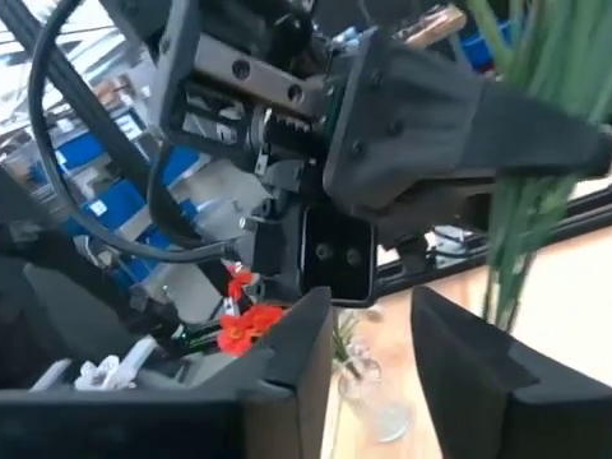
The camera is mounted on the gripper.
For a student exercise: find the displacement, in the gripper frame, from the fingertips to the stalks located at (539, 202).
right 49 millimeters; up 22 millimeters; forward 20 millimeters
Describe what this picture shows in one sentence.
A black robot arm holds a bunch of green stems above a light tabletop, with a clear glass vase, red flowers and blue bins visible beyond it.
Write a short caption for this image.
Robot arm arranging flowers
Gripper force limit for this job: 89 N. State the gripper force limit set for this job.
The gripper force limit is 89 N.
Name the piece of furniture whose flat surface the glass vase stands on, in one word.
Table
